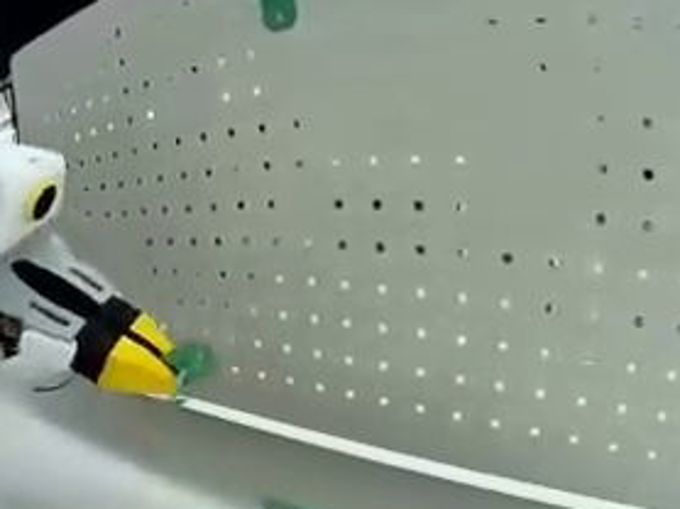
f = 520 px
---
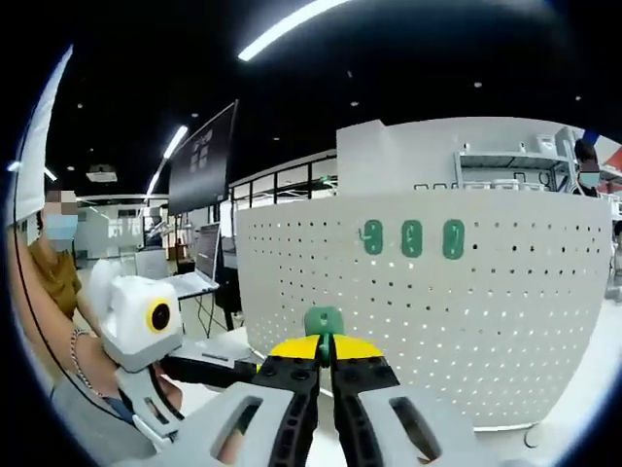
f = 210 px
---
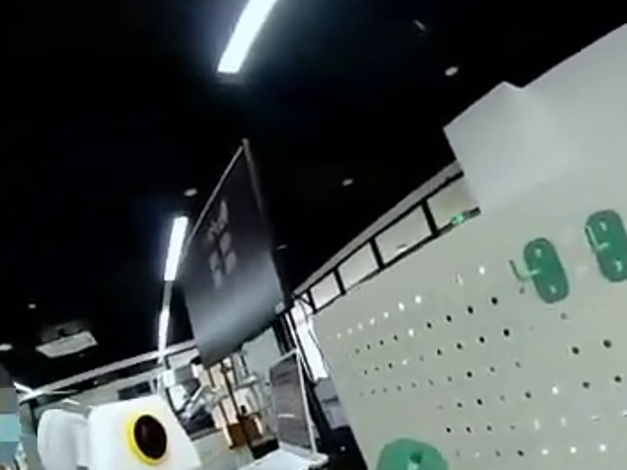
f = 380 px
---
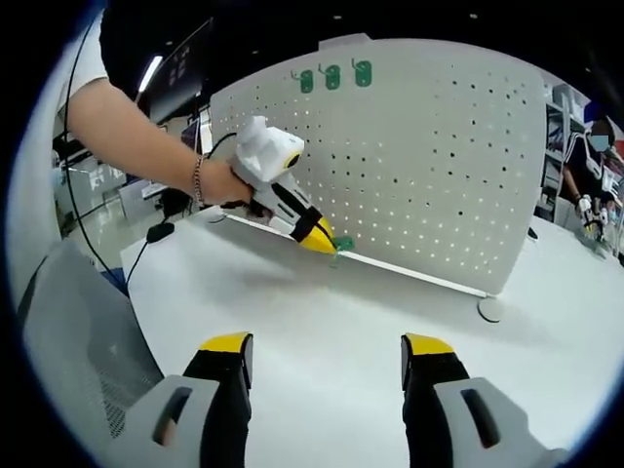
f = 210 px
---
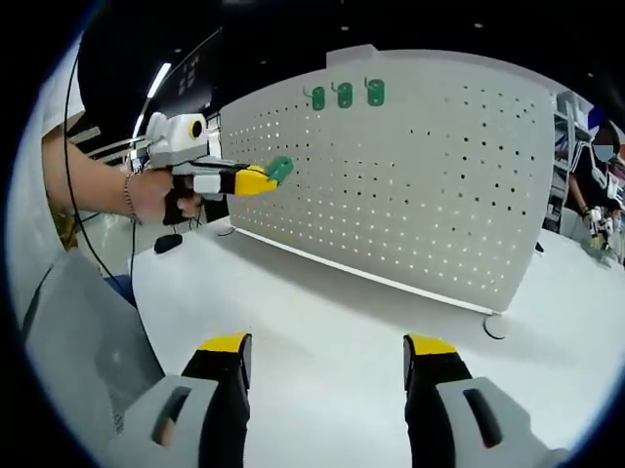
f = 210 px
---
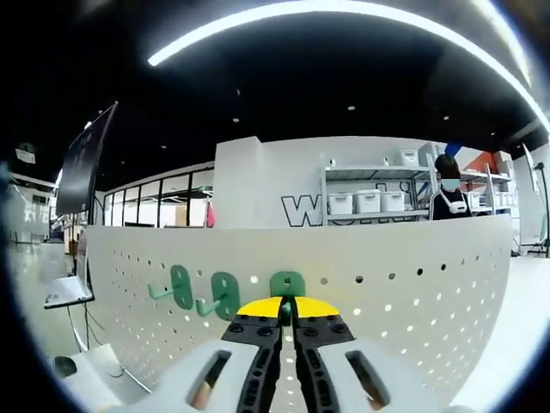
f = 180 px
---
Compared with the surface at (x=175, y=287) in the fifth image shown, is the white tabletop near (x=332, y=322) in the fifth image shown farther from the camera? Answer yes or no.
No

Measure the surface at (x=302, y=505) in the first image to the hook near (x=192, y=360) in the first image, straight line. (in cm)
11.9 cm or so.

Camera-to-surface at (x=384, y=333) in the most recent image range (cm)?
I'd estimate 10.6 cm.

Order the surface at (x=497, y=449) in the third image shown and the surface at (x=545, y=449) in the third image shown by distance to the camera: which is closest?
The surface at (x=545, y=449) in the third image shown sits closer.

